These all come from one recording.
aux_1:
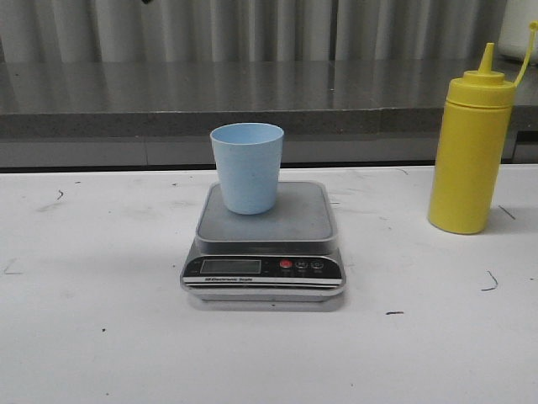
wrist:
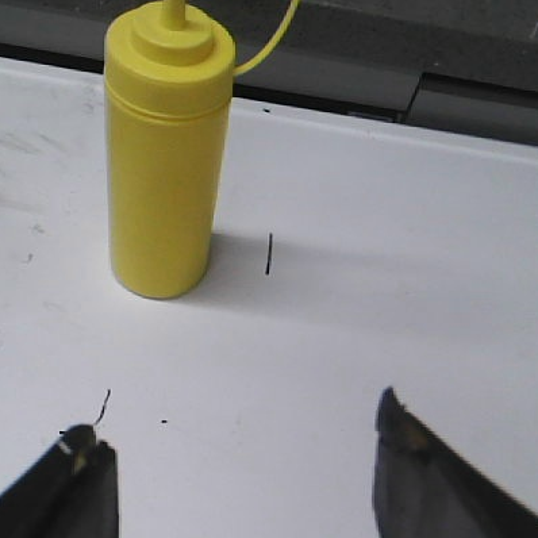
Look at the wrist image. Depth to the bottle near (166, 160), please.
12.6 in.
